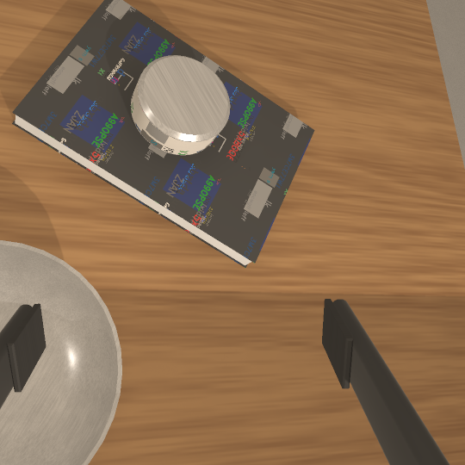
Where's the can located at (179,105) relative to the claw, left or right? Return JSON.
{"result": "left"}

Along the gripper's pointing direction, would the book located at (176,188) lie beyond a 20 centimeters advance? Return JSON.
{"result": true}

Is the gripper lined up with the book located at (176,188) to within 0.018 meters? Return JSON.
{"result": false}

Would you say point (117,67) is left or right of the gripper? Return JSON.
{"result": "left"}

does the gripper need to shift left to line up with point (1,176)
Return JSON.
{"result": true}

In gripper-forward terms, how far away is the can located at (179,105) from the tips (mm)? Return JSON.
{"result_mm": 298}

